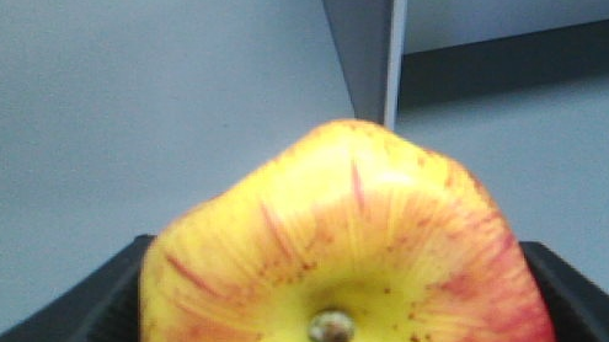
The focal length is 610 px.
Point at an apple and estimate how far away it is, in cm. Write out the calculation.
Location: (346, 300)
Edges: (140, 282), (534, 282)
Size in the image = 534 - 140 = 394 px
Actual size ≈ 6.1 cm
Distance from the camera = focal length · actual size / size in the image = 610 · 6.1 / 394 = 9.4 cm
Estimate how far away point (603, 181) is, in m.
1.259
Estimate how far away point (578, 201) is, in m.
1.232
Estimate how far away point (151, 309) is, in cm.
9.0
